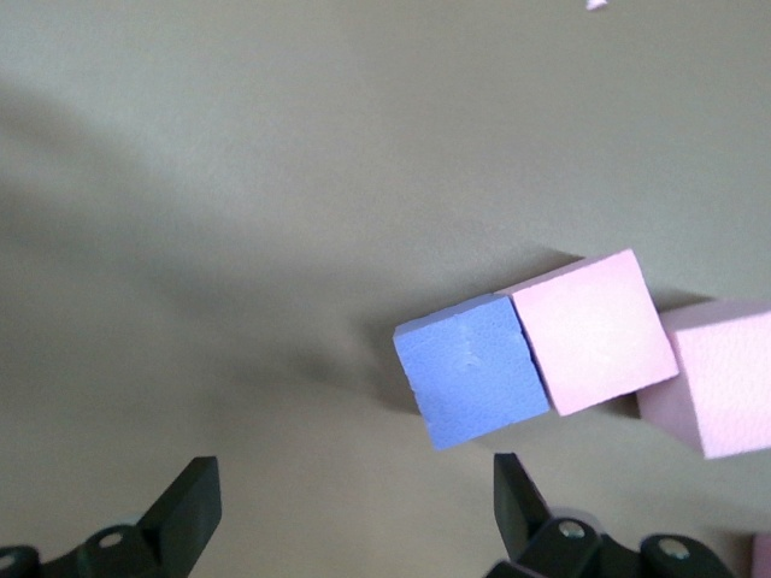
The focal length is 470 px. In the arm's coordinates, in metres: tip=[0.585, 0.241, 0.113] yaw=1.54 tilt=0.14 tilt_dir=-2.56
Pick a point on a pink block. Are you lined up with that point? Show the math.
Pink block: pixel (589, 331)
Going straight down, the gripper lands at: (384, 390)
Error right in the picture ~ 0.100 m
Error up in the picture ~ 0.039 m
Picture right, in the arm's axes = (cos(yaw), sin(yaw)) = (cos(1.54), sin(1.54)) = (0.031, 1.000)
Picture up, in the arm's axes = (-sin(yaw), cos(yaw)) = (-1.000, 0.031)
Move = error right * picture right + error up * picture up = 0.100 * (0.031, 1.000) + 0.039 * (-1.000, 0.031) = (-0.036, 0.101) m
Target = tip + move = (0.585, 0.241) + (-0.036, 0.101) = (0.549, 0.342) m
Length of the move = sqrt((-0.036)**2 + 0.101**2) = 0.107 m
Lined up (within 0.02 m)? 0.107 >= 0.02, so no
